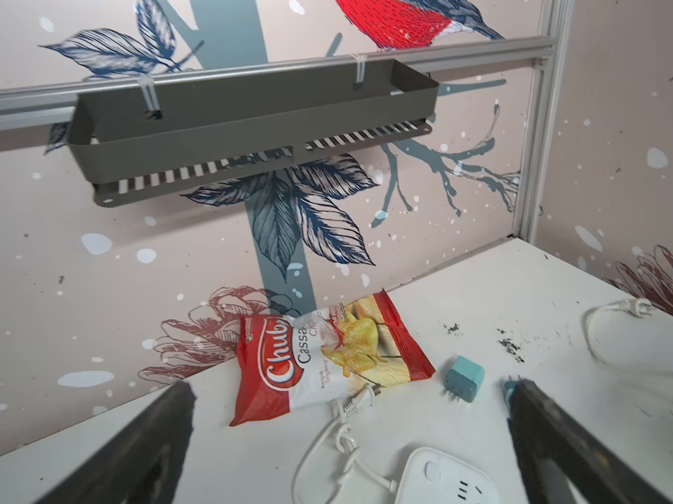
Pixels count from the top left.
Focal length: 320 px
**Question:** Reading the camera's view from left to right, is the gripper reached after the teal plug @ (463, 378)?
**Answer:** no

**Question:** Is the teal plug @ (463, 378) closest to the right or left edge of the photo?
**Answer:** right

